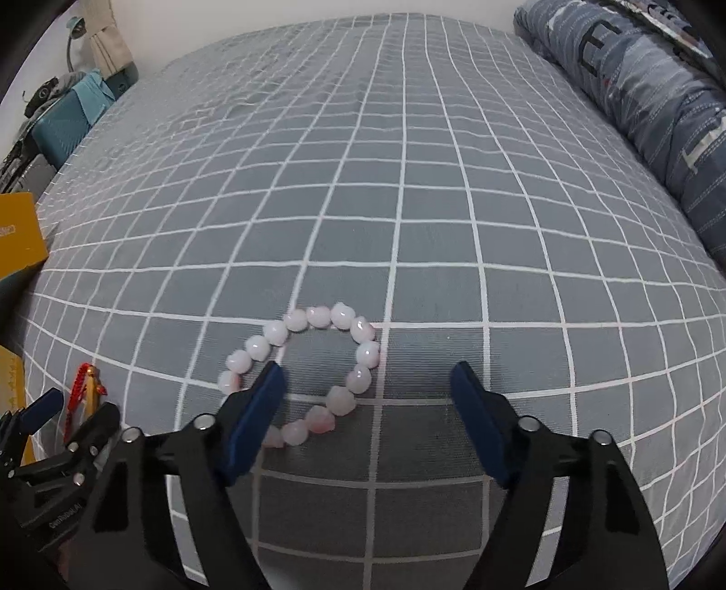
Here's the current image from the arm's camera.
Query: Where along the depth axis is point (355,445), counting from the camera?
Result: About 4.1 in
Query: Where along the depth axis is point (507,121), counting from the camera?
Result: About 10.3 in
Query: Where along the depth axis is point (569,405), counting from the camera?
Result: About 4.2 in
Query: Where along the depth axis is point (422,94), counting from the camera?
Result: About 11.8 in
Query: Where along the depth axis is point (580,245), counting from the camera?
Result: About 6.2 in
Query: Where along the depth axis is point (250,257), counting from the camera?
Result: About 6.2 in
